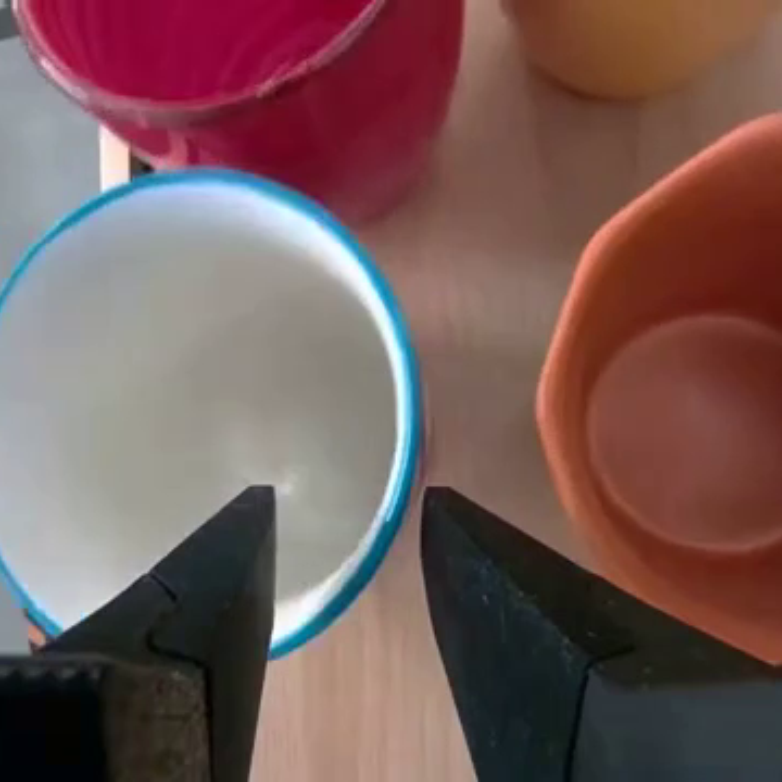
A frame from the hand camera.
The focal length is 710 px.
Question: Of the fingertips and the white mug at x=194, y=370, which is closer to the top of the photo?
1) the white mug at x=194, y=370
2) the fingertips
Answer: 1) the white mug at x=194, y=370

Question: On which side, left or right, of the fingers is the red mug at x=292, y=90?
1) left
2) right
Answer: 1) left

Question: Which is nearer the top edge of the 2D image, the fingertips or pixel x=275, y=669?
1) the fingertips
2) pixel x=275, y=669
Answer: 1) the fingertips

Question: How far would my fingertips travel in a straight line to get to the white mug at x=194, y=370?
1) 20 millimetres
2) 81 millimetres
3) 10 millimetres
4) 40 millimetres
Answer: 4) 40 millimetres

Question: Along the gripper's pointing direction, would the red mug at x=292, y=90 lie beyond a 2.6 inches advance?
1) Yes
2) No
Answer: 2) No

